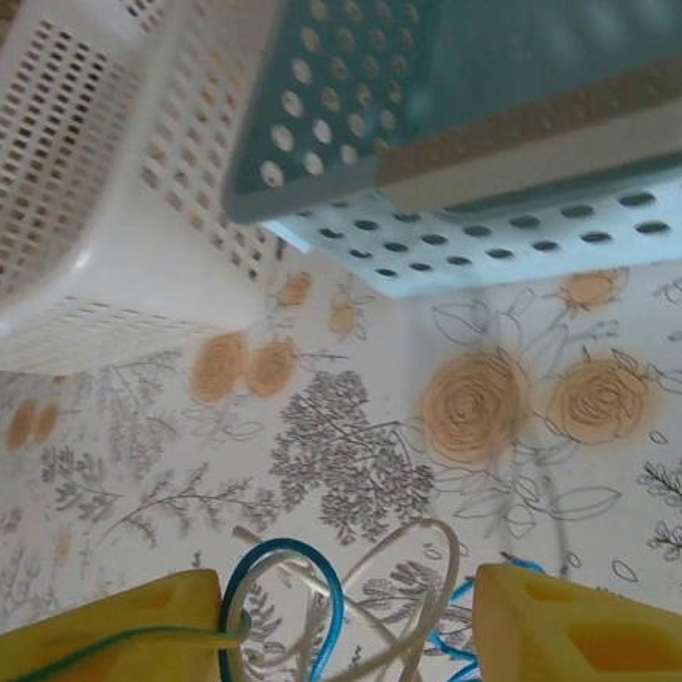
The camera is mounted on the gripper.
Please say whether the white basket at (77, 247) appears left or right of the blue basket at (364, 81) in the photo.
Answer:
left
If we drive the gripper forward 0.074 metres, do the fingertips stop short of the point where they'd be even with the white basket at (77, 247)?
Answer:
yes
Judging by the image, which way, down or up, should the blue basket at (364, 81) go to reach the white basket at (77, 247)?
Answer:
down
